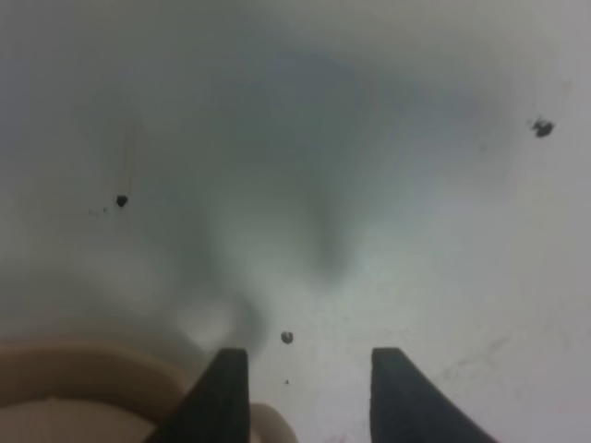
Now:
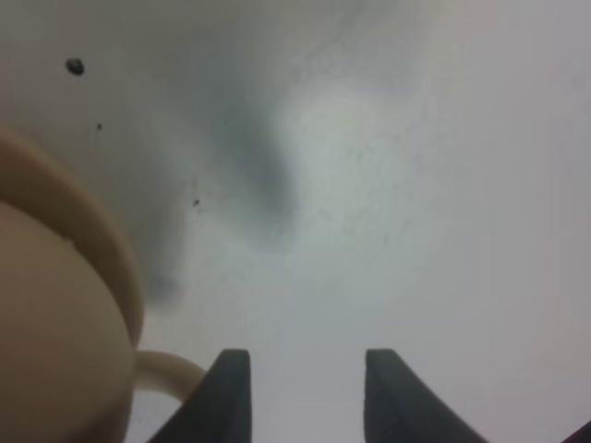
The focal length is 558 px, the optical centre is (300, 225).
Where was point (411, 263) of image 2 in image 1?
out of view
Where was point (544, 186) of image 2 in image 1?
out of view
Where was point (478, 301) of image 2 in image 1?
out of view
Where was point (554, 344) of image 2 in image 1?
out of view
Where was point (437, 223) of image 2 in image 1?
out of view
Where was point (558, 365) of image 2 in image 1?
out of view
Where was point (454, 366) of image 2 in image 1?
out of view
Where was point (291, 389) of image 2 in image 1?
out of view
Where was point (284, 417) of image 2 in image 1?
out of view
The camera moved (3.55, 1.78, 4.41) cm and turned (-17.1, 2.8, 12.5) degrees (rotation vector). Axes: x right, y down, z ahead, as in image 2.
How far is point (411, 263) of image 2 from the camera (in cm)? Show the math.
Match in image 1: out of view, so can't triangulate
Depth ≈ 18.3 cm
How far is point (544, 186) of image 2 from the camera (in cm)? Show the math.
Match in image 1: out of view, so can't triangulate
Depth ≈ 18.3 cm
